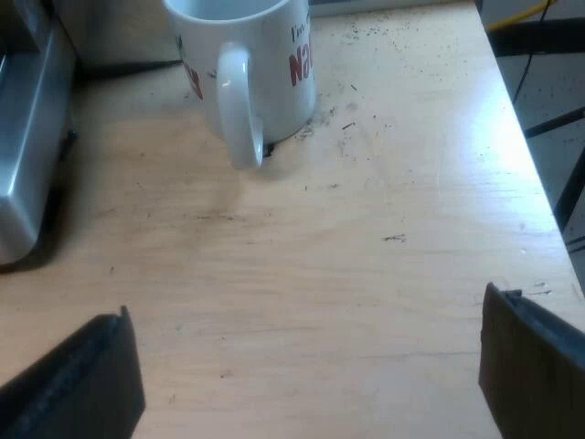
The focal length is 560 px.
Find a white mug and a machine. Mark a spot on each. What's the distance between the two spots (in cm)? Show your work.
White mug: pixel (251, 69), depth ≈ 31.4 cm
Machine: pixel (27, 137), depth ≈ 32.1 cm
Gap in the image plane ≈ 13.3 cm
Depth gap = 32.1 − 31.4 = 0.7 cm
Distance = √(gap in the image plane² + depth gap²) = √(13.3² + 0.7²) = 13.3 cm
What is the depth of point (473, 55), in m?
0.40
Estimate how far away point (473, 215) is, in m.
0.33
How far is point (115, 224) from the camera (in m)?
0.34
